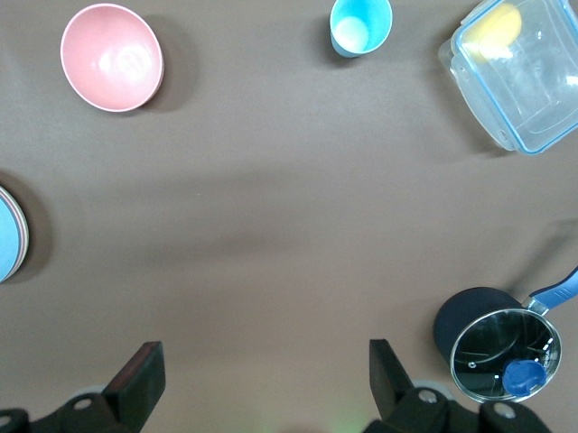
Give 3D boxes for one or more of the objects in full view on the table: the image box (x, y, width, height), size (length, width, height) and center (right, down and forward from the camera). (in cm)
pink bowl: [61, 4, 102, 108]; [13.1, 13.0, 4.6]; [-24.6, -22.3, 50.1] cm

